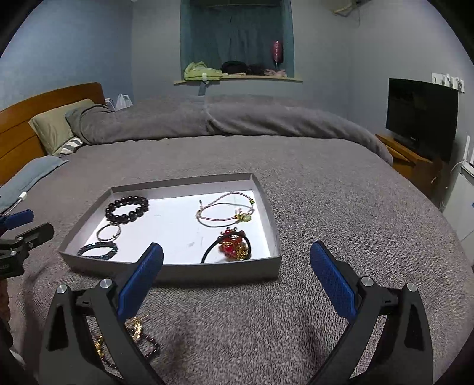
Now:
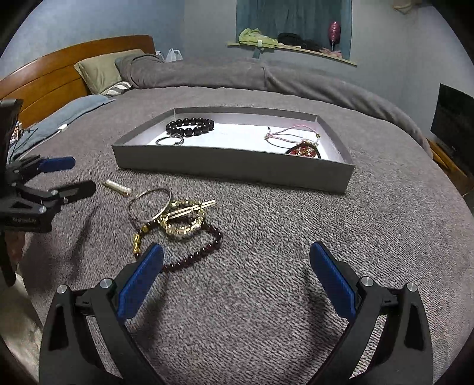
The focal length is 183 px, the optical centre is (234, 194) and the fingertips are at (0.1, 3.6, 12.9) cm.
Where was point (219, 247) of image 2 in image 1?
[159, 353]
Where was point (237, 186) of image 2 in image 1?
[166, 291]
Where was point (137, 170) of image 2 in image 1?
[85, 272]
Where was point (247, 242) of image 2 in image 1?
[180, 348]
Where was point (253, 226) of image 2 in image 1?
[182, 335]
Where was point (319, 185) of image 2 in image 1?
[247, 277]
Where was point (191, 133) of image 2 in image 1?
[127, 219]
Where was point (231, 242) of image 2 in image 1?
[167, 349]
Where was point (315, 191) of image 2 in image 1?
[243, 284]
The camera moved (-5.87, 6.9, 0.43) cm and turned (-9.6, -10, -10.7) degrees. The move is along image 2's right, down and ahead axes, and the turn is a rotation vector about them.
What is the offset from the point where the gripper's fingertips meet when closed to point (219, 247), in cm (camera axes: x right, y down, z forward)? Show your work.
In image 1: (159, 353)
Lens distortion: too large to triangulate
Estimated depth ≈ 13.6 cm
Right of the camera ≈ -1.2 cm
Down from the camera ≈ 4.1 cm
From the fingertips = (right, down, depth) − fingertips = (-1.2, 4.1, 13.6) − (0.1, 3.6, 12.9) = (-1.3, 0.5, 0.7) cm
If I closed now, would that point be between the fingertips? maybe
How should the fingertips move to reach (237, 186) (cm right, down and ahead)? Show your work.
In image 1: (166, 291)
Lens distortion: too large to triangulate
Estimated depth ≈ 18.3 cm
Right of the camera = (x − centre x) × depth / focal length = (237 − 234) × 18.3 / 183 = 0.3 cm
Down from the camera = (y − centre y) × depth / focal length = (186 − 194) × 18.3 / 183 = -0.8 cm
From the fingertips = (right, down, depth) − fingertips = (0.3, -0.8, 18.3) − (0.1, 3.6, 12.9) = (0.2, -4.4, 5.4) cm
If I closed now, would that point be between the fingertips? no
